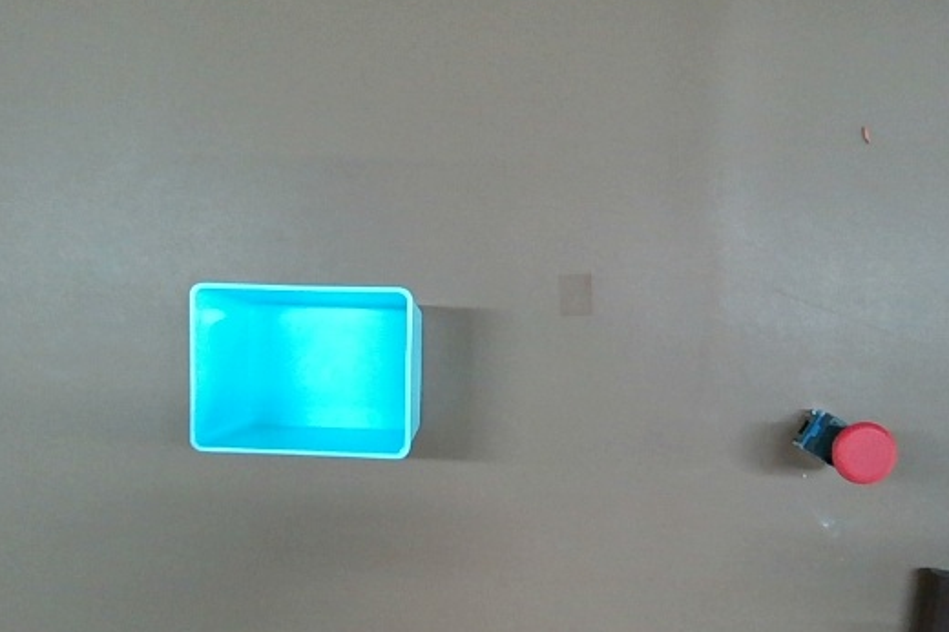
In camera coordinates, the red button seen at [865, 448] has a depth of 43.5 centimetres.
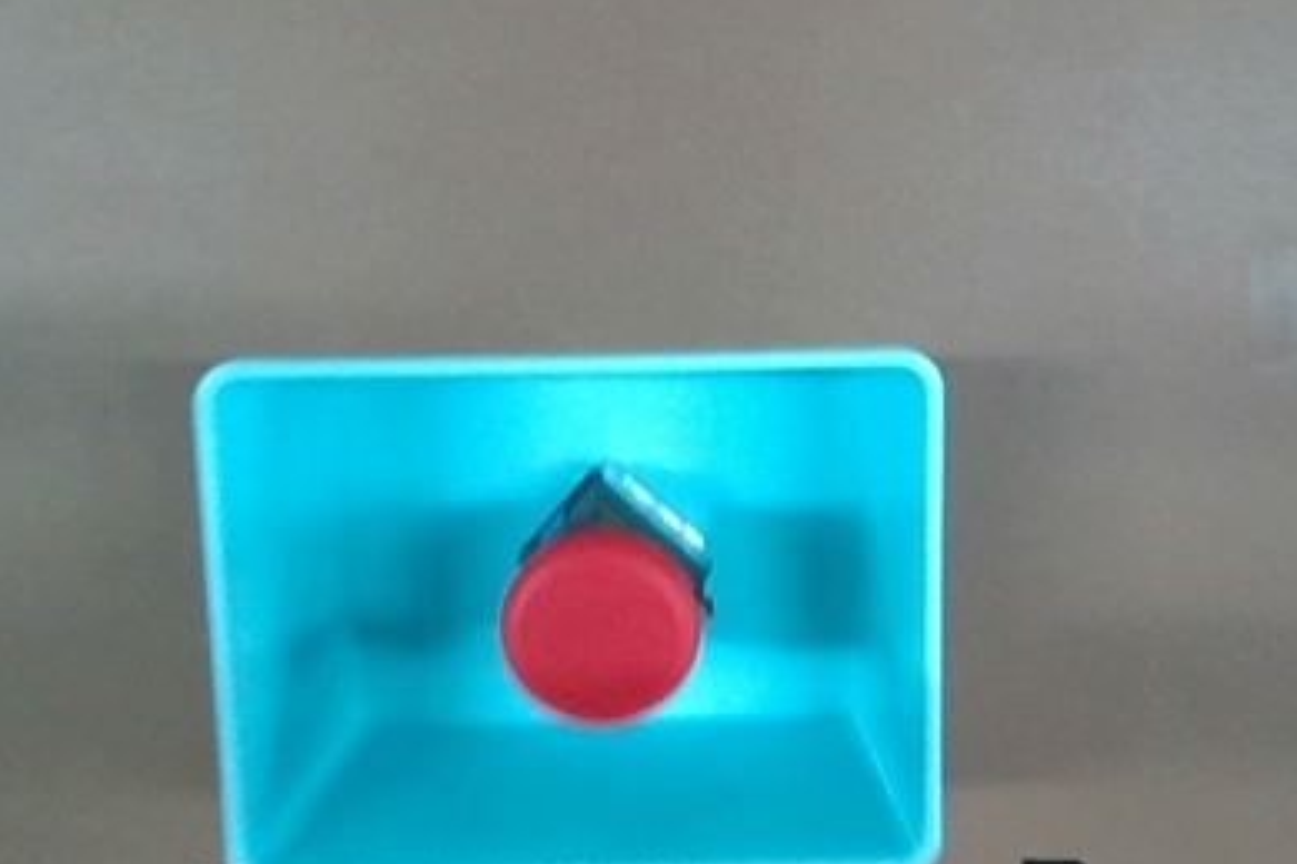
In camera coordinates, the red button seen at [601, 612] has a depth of 24.4 centimetres.
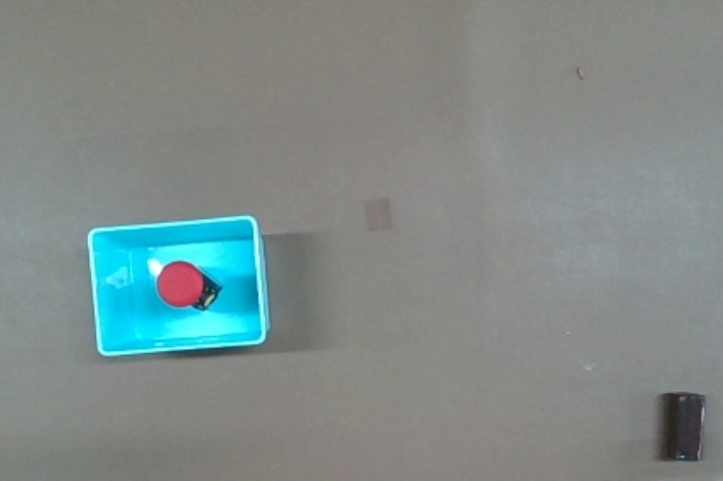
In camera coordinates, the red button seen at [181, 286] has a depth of 54.5 centimetres.
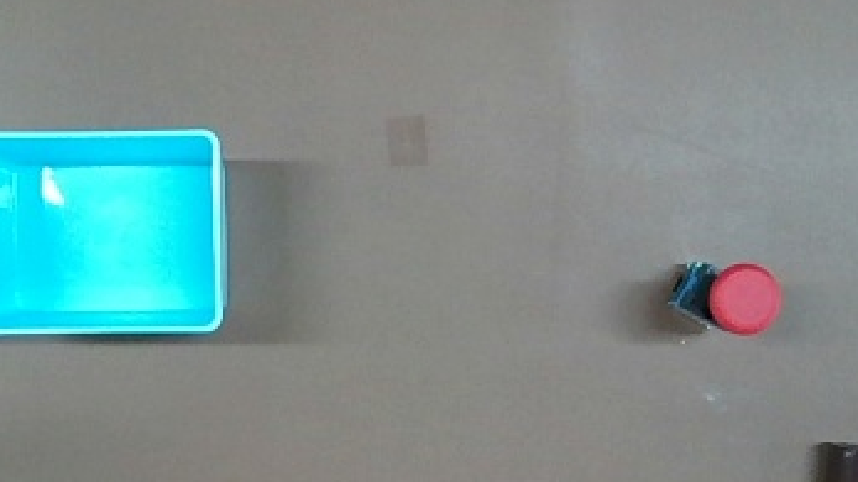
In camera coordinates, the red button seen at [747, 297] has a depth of 52.0 centimetres.
